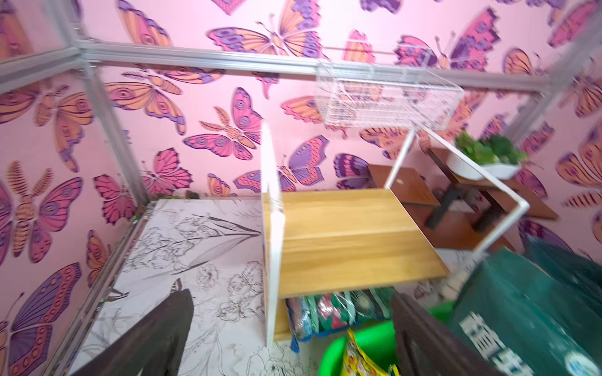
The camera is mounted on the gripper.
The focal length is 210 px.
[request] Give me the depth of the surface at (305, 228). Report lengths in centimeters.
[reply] Looks like 36.9cm.
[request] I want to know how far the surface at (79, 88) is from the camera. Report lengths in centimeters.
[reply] Roughly 47.2cm.
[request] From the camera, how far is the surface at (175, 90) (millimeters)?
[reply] Looks like 522mm.
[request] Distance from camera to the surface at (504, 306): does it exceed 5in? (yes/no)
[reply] Yes
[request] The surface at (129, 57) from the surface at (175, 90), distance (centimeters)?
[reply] Roughly 9.9cm in a straight line.
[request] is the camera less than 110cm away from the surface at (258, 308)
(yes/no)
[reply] Yes
